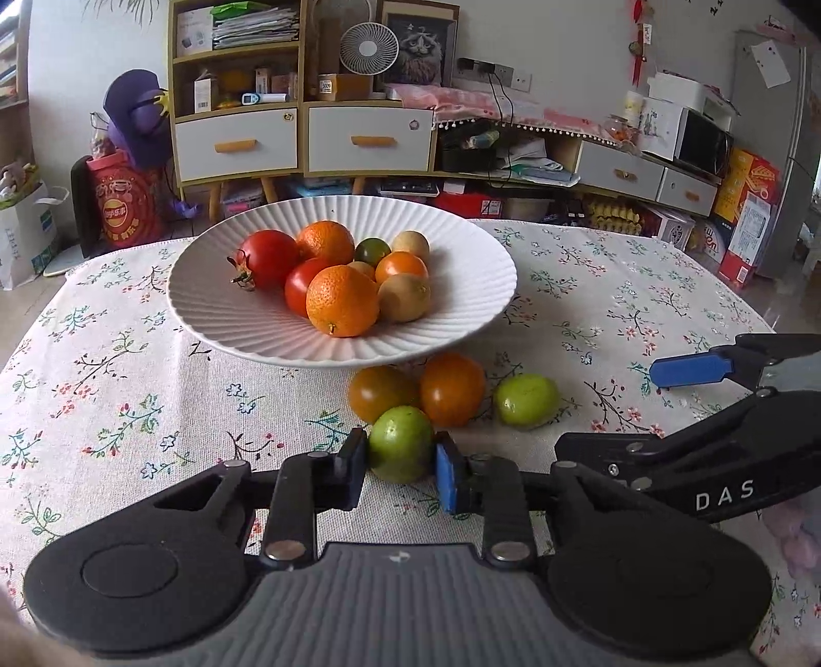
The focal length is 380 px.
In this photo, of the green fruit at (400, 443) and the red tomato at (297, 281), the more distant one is the red tomato.
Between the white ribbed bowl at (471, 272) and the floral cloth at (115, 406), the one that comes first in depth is the floral cloth.
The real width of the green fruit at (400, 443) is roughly 2.4 centimetres.
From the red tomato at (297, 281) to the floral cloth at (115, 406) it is 12.4 centimetres.
